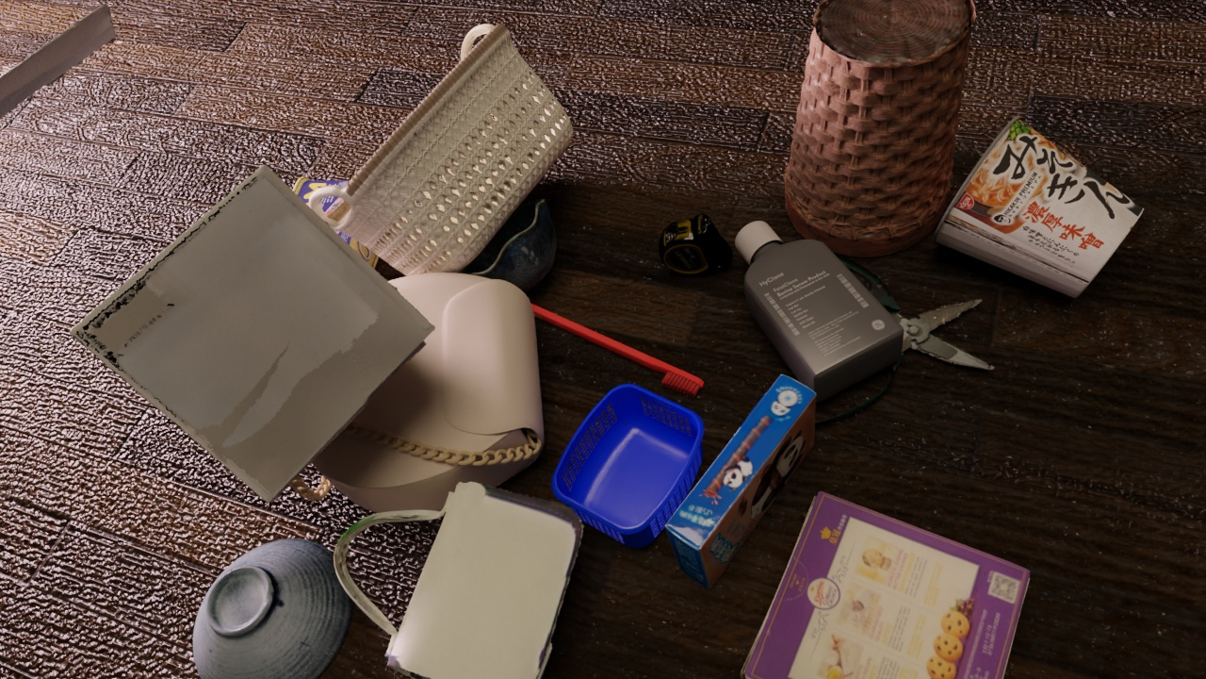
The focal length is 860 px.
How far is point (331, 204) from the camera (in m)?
0.88
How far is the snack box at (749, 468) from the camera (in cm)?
65.5
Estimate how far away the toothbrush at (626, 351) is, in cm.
79.3
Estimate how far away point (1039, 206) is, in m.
0.67
